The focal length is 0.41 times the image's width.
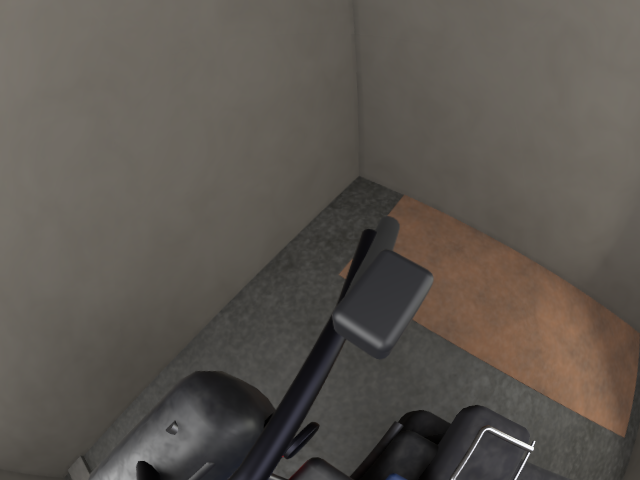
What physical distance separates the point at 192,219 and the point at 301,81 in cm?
111.5

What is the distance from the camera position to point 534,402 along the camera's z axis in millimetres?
1180

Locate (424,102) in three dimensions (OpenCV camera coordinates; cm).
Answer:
(79.7, -104.9, 171.4)

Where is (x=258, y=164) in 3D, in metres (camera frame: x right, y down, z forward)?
(-0.393, -0.482, 1.605)

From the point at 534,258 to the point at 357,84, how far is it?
2.23 meters

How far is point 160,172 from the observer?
109.6cm

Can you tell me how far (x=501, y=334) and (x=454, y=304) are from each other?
1.504ft

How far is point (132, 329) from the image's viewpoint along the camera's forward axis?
4.251ft

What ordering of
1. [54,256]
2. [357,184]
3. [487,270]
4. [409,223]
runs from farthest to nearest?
[357,184], [409,223], [487,270], [54,256]

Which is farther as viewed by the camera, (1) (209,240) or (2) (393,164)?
(2) (393,164)

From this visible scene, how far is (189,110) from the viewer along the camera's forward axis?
1.06 meters

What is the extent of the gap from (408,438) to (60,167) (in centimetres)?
159.0

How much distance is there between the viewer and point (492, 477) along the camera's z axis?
410mm

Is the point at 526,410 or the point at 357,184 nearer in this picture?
the point at 526,410

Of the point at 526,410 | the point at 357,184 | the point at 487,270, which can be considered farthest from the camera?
the point at 357,184

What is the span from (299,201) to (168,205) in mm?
1133

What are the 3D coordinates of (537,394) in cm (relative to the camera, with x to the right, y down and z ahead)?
(157.8, 112.1, 120.8)

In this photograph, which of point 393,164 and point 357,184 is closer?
point 393,164

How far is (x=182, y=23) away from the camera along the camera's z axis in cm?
77.0

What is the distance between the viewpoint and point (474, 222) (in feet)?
7.02

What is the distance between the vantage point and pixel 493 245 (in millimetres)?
2040

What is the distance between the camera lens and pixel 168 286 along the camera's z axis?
1.43 metres

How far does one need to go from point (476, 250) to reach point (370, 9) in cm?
214.3
